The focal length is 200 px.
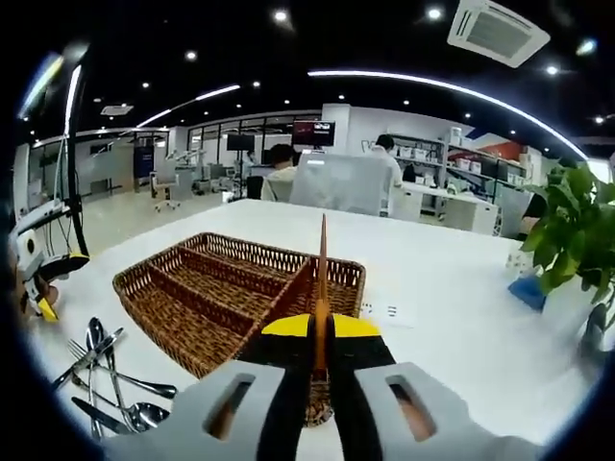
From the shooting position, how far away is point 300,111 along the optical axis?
474.3cm

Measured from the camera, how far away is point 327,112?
4515 millimetres

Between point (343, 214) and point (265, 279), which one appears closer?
point (265, 279)

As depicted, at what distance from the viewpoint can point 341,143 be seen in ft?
15.137

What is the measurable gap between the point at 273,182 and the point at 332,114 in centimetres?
376.7

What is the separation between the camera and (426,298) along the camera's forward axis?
0.309 m

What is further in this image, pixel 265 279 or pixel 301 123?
pixel 301 123

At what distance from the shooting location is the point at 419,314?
26.9 cm

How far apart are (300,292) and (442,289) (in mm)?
276

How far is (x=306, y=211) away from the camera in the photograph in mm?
813

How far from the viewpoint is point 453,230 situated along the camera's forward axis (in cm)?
71.7

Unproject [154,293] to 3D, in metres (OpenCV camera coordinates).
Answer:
(-0.272, 0.117, 0.238)

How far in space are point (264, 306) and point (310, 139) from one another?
2656mm

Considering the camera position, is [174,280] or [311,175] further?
[311,175]

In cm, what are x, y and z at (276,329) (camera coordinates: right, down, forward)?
(-2.1, 5.3, 8.9)

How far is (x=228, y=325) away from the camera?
211mm

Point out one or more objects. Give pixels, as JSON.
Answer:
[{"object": "potted green plant", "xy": [575, 230]}, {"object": "slim utensil", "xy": [322, 259]}, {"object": "wicker tray", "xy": [222, 298]}]

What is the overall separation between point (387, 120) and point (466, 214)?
9.925 feet
